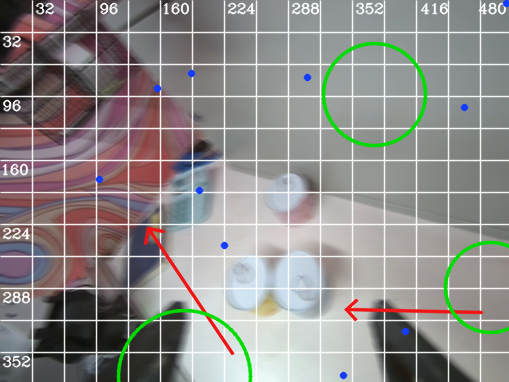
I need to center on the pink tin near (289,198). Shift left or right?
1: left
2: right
2: right
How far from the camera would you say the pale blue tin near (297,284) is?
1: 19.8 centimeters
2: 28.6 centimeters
2: 28.6 centimeters
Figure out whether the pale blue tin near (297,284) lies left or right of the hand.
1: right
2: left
1: right
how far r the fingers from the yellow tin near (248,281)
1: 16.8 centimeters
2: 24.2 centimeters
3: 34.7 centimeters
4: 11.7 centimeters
2: 24.2 centimeters
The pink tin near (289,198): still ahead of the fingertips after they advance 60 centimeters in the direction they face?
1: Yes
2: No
2: No
